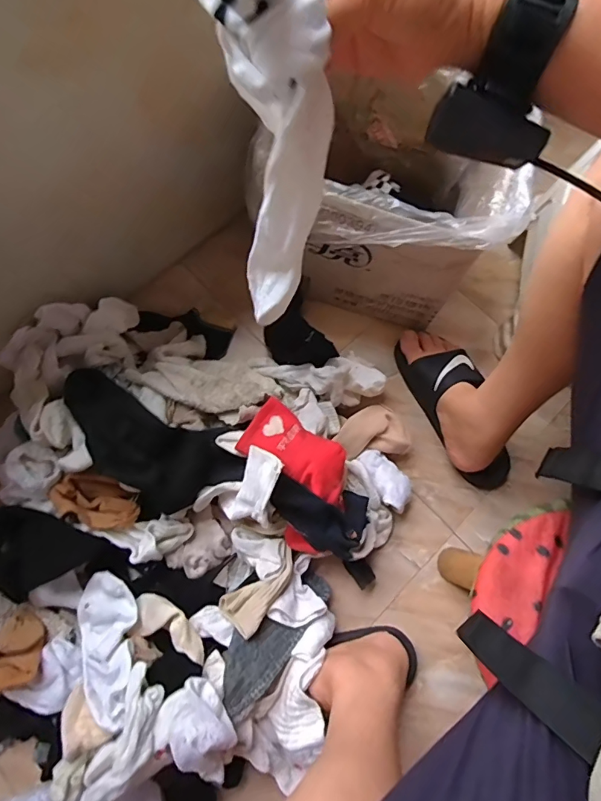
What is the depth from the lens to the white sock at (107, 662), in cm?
51.2
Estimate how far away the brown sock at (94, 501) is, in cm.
55.2
